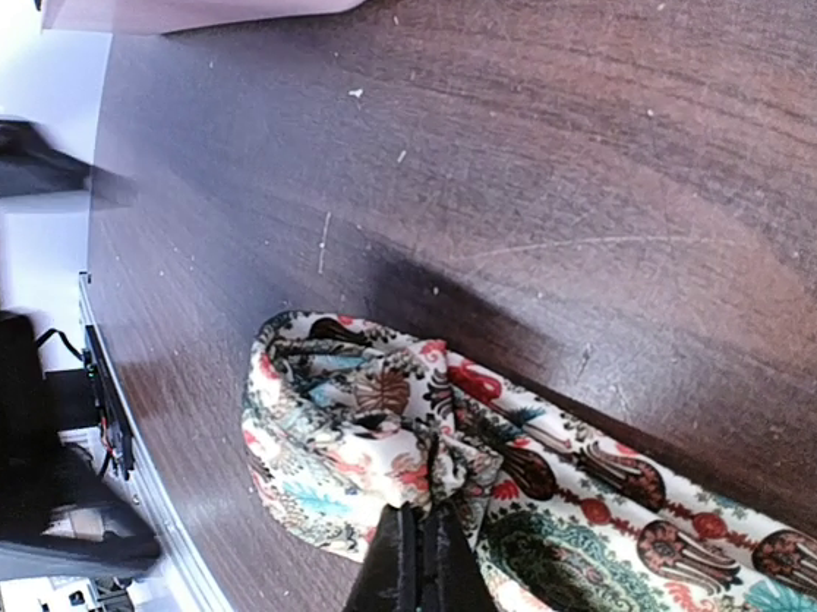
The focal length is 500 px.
Compared with the fingertips, the fabric at (368, 418) sits off to the side by 1 cm left.
